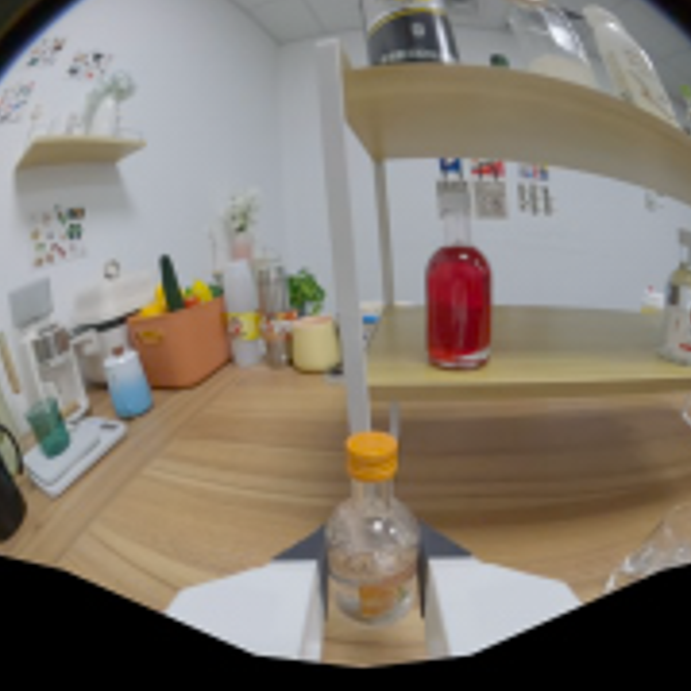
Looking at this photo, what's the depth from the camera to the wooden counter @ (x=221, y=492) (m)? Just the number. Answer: 0.321
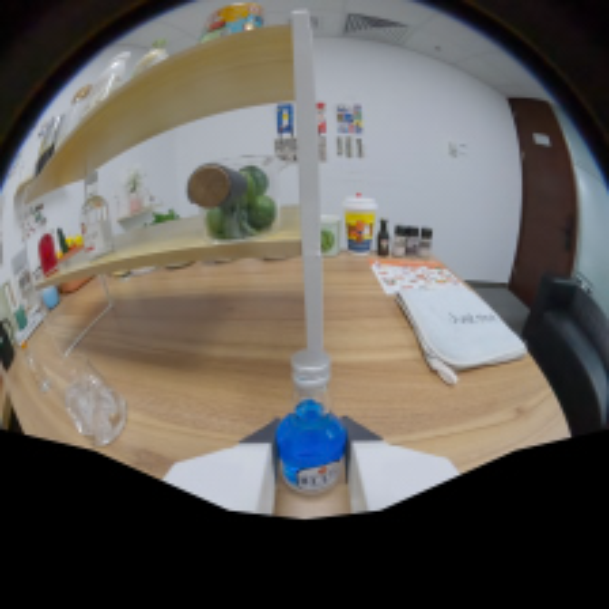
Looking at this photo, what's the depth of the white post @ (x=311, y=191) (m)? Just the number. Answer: 0.122
